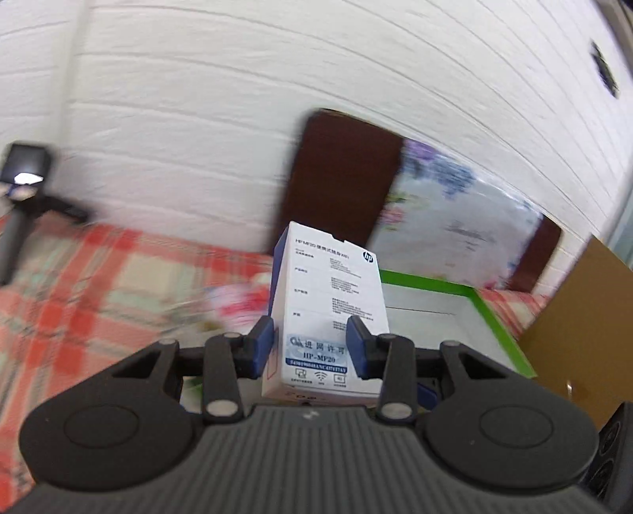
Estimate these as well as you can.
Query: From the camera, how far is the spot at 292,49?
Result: The spot at 292,49 sits 13.3 in from the camera.
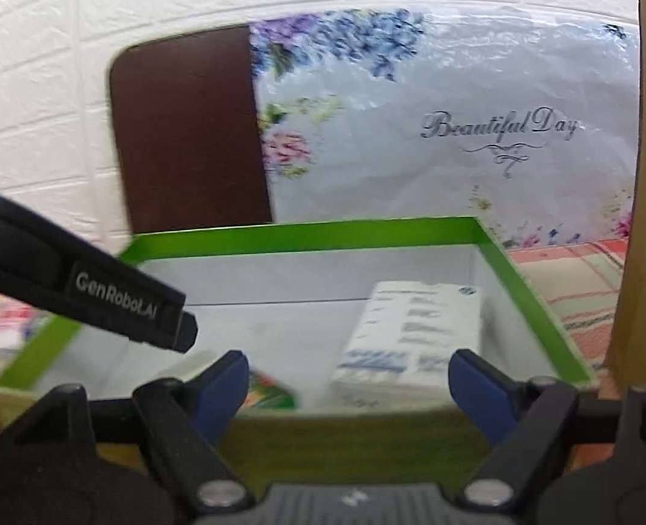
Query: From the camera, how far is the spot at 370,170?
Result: The spot at 370,170 sits 17.3 in from the camera.
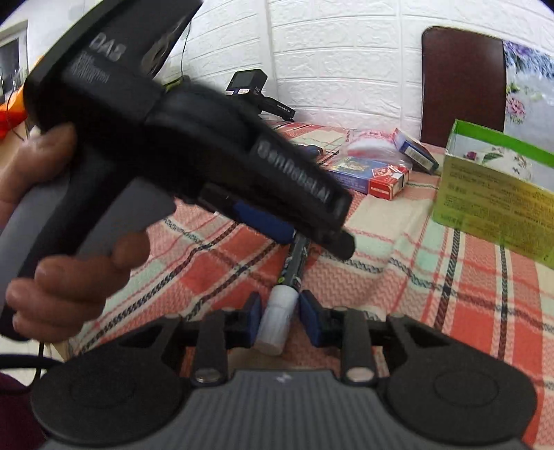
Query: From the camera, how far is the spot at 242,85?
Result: The spot at 242,85 sits 19.2 in from the camera.
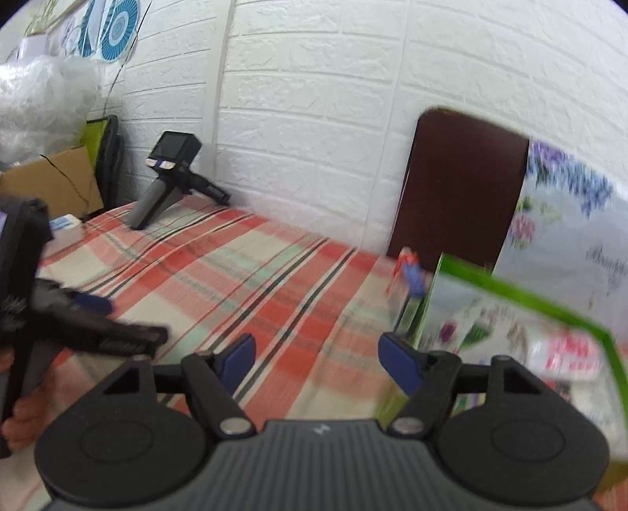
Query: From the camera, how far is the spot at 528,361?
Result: The spot at 528,361 sits 9.0 in from the camera.
